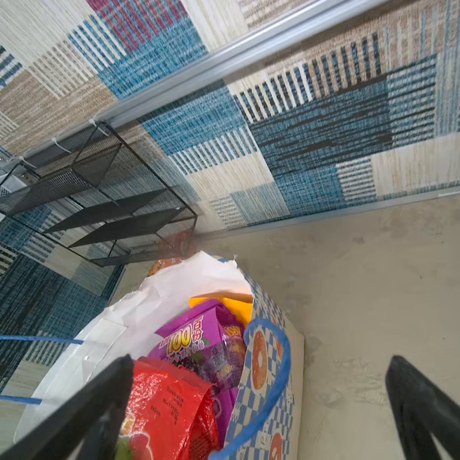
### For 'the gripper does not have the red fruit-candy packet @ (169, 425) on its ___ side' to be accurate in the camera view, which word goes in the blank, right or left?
right

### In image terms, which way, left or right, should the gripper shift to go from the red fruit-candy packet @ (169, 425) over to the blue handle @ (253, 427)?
right

